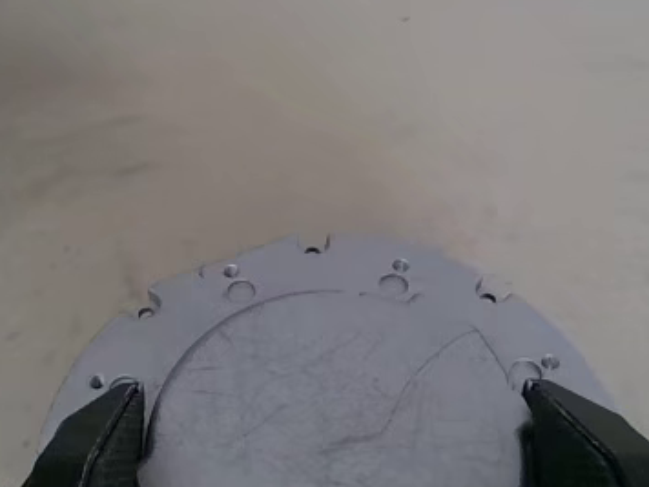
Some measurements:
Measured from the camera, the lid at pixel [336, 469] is 9.5 centimeters away.
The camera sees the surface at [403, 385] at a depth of 10.4 centimeters.
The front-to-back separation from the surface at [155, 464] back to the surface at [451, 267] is 3.2 centimeters.
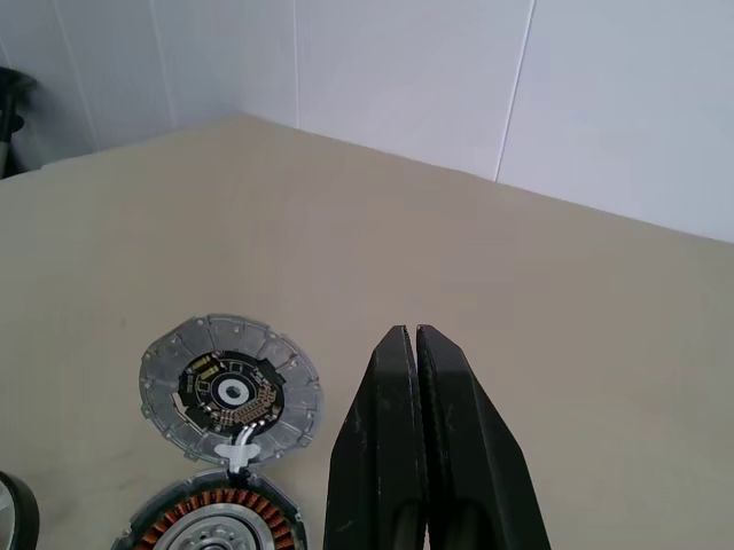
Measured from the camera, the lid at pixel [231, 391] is 22.5 centimeters away.
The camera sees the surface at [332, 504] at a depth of 6.3 centimeters.
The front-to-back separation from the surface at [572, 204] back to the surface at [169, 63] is 24.9 centimeters.
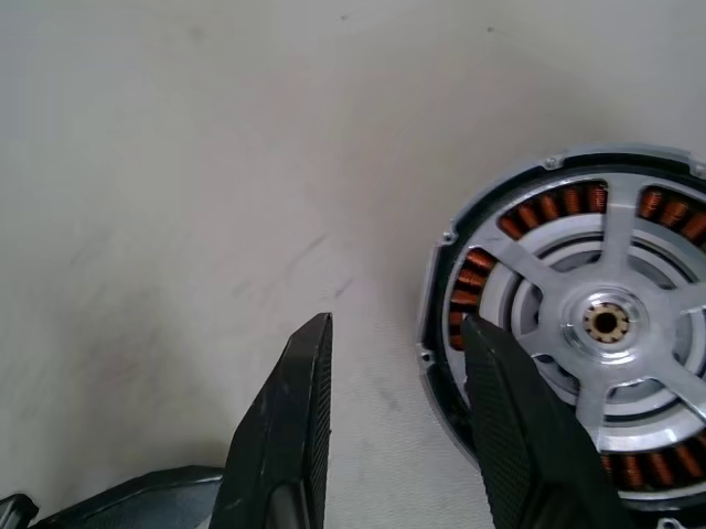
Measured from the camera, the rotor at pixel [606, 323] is 10.4 centimeters away.
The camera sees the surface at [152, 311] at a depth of 18.8 centimeters.
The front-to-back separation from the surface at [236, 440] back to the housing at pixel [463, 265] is 4.1 centimeters.
